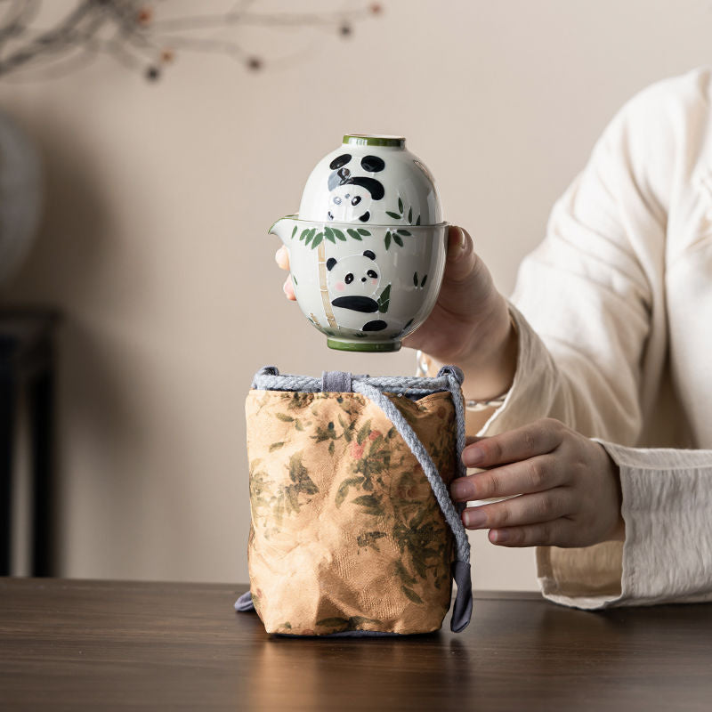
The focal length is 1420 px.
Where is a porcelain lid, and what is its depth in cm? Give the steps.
Position in the image: (372, 185)
Endpoints: (306, 182), (436, 190)
Size in the image = √((436 − 306)² + (190 − 182)²) = 130 px
Actual size ≈ 6.8 cm
Distance = focal length × actual size ÷ size in the image = 1420 × 6.8 ÷ 130 = 74.3 cm
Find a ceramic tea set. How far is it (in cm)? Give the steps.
Position in the image: (366, 244)
Endpoints: (362, 351), (371, 135)
Size in the image = √((371 − 362)² + (351 − 135)²) = 216 px
Actual size ≈ 11.3 cm
Distance = focal length × actual size ÷ size in the image = 1420 × 11.3 ÷ 216 = 74.3 cm
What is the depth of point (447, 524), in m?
0.75
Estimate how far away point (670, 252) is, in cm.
108.2
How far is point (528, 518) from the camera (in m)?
0.79
